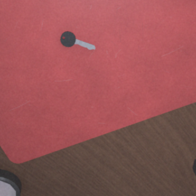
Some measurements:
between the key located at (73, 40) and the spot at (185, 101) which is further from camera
The spot at (185, 101) is farther.
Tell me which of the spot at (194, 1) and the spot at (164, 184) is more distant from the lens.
The spot at (164, 184) is further away.
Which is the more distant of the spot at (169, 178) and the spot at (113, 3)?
The spot at (169, 178) is more distant.
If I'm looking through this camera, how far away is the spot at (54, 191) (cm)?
Around 46.8 cm.
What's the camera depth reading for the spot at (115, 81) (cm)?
I'd say 37.8 cm.
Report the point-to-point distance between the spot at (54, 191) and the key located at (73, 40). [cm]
My estimate is 31.1 cm.
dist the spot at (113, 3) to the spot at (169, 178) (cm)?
About 38.4 cm.
